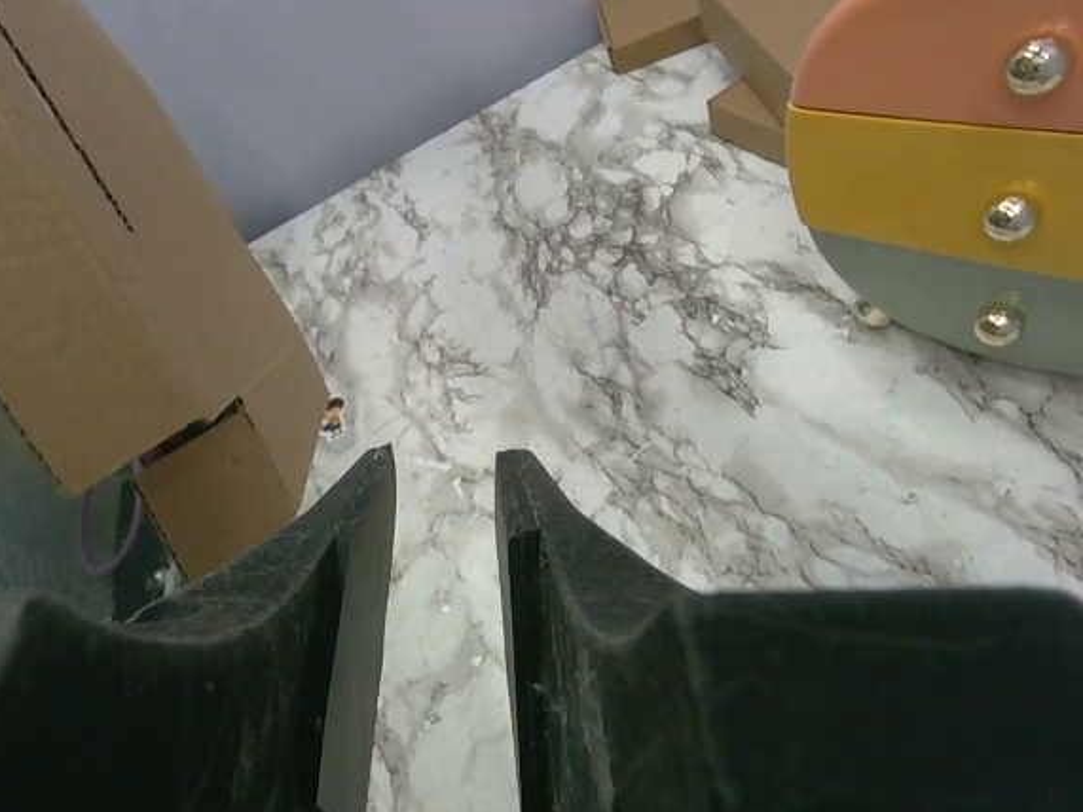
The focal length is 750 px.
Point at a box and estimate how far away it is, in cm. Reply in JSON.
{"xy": [651, 16], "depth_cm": 80.0}
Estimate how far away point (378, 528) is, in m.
0.122
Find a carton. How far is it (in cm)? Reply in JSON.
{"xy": [738, 120], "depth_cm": 63.4}
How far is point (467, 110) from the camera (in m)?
0.923
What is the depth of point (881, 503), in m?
0.415
